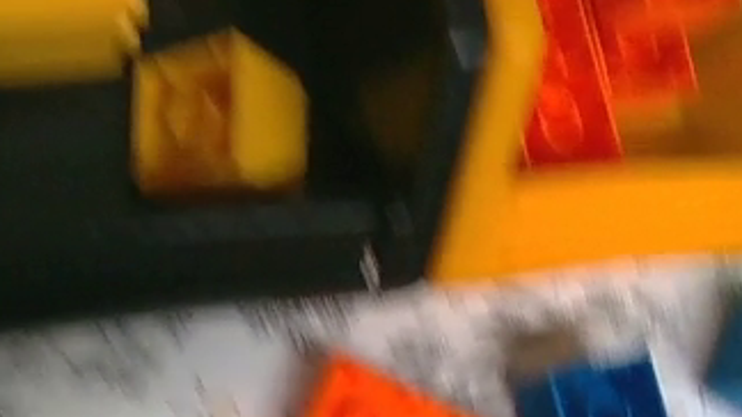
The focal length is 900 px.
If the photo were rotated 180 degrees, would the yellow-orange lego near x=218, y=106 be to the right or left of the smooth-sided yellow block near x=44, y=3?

Left

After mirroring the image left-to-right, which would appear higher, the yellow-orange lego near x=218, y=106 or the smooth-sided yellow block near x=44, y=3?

The smooth-sided yellow block

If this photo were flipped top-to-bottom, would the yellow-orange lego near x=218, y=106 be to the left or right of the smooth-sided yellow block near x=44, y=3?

Right

